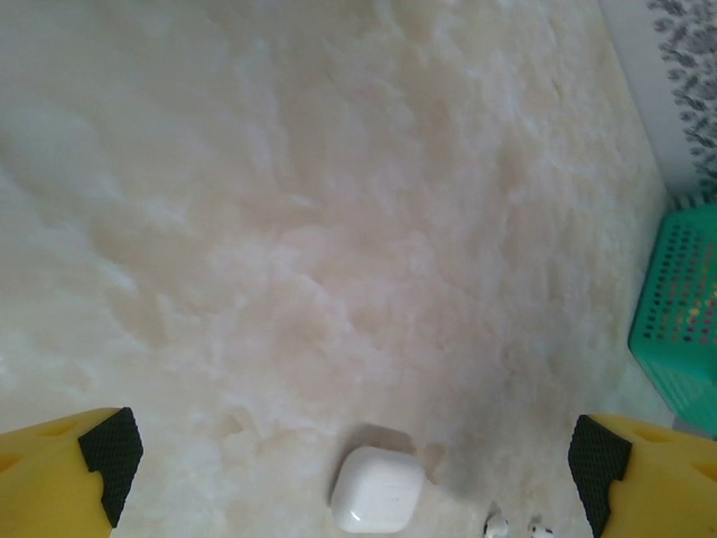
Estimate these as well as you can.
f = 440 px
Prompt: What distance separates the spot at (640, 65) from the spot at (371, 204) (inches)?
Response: 15.0 in

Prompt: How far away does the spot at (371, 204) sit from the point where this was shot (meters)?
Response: 0.242 m

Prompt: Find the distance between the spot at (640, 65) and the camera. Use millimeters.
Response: 438 mm

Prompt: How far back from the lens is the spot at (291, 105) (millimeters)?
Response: 205 mm

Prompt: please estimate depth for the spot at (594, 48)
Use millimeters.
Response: 401 mm

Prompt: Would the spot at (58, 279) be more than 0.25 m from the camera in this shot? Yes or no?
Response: no

